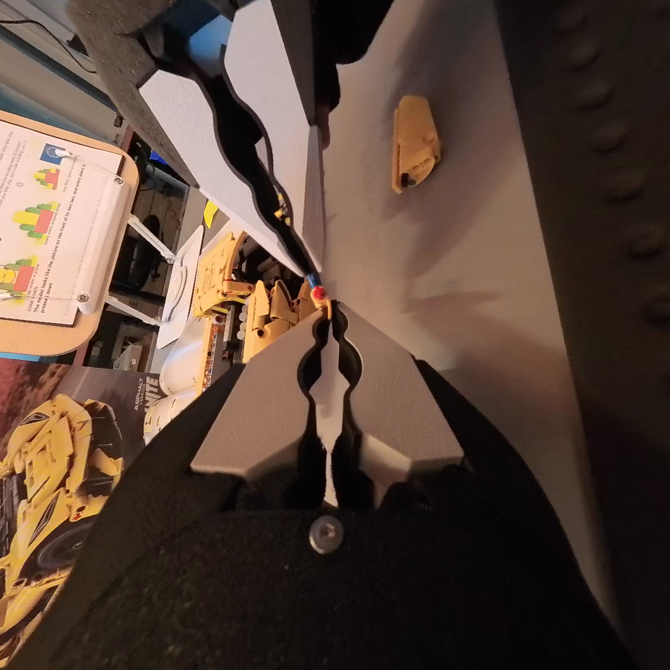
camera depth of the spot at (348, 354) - 107 millimetres
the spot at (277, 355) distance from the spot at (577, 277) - 111 millimetres
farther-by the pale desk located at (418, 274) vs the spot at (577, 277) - 69 millimetres
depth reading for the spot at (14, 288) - 365 millimetres
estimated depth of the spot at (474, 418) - 76 millimetres
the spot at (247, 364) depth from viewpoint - 94 millimetres
